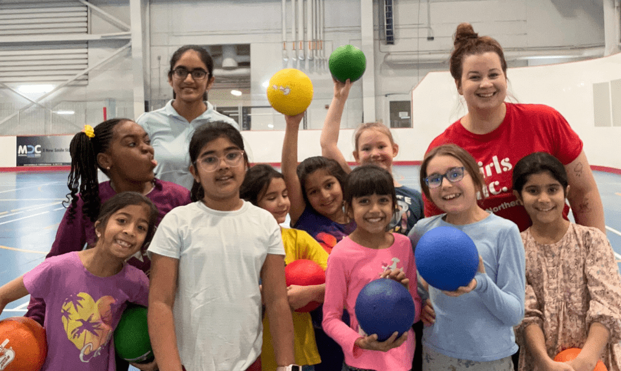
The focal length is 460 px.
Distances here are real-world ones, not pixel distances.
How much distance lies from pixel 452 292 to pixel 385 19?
57.9 feet

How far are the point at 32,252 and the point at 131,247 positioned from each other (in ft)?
15.3

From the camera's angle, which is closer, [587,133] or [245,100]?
[587,133]

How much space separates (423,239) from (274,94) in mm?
1197

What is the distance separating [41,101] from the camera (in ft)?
61.1

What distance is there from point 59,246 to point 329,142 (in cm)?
155

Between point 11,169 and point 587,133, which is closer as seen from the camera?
point 587,133

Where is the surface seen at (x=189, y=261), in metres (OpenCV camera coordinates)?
(-0.47, 0.30, 1.80)

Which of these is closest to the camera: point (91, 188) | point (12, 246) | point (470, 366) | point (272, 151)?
point (470, 366)

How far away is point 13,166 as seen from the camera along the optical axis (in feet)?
58.0

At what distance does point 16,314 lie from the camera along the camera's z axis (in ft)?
12.7

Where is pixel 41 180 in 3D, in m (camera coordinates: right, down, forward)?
(-8.28, -0.14, 14.15)

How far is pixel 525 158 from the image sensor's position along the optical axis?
7.02ft

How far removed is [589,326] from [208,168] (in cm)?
179

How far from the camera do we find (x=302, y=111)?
2.54 metres

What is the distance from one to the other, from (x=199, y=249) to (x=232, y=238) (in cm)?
14

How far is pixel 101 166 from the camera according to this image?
2354 mm

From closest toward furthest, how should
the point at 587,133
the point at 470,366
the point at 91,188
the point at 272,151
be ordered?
the point at 470,366
the point at 91,188
the point at 587,133
the point at 272,151

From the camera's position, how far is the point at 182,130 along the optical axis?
2955 millimetres

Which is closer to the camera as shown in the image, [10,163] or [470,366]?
[470,366]

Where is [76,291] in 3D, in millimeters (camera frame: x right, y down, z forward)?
(-1006, 454, 1981)

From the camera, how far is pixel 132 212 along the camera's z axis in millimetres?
2020

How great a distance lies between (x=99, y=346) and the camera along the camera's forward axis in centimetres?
199
